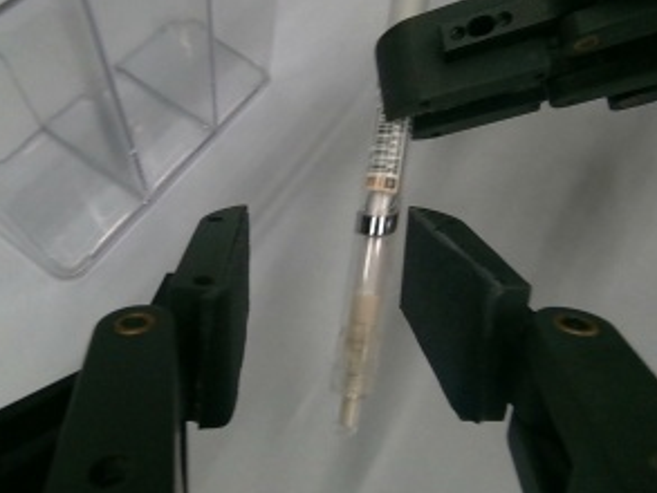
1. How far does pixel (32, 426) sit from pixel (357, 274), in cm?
8.8 centimeters or so.
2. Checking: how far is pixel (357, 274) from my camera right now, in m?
Around 0.136 meters.
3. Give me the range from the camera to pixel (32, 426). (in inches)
Somewhere near 2.5 inches.
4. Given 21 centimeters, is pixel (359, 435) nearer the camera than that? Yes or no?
yes
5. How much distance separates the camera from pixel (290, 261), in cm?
18.8 centimeters, roughly.
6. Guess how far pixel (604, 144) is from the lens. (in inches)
About 9.5 inches.
